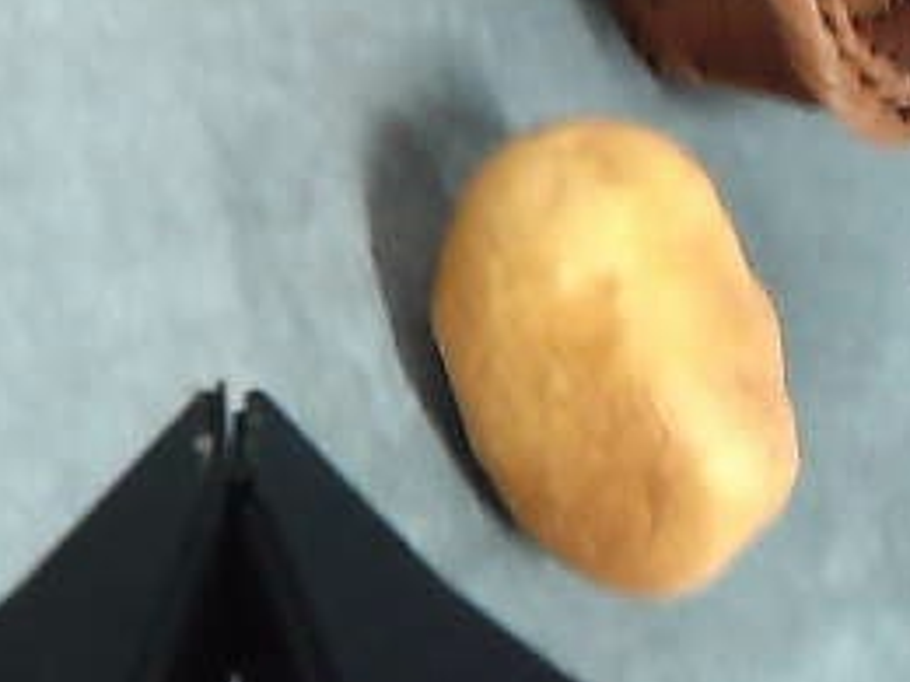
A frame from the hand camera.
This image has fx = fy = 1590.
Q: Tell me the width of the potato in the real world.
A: 63 mm
